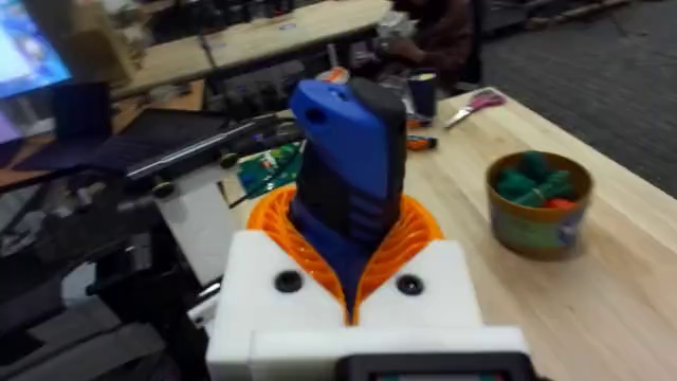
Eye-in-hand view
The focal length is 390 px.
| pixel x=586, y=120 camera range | 7.6 feet. |
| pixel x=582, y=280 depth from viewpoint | 1.8 feet. |
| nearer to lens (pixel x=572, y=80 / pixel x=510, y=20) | Pixel x=572, y=80. |
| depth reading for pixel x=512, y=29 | 12.7 feet. |
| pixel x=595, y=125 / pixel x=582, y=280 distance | 7.0 feet. |
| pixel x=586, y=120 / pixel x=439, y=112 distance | 5.8 feet. |
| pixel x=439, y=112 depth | 3.4 feet. |
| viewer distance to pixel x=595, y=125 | 7.4 feet. |
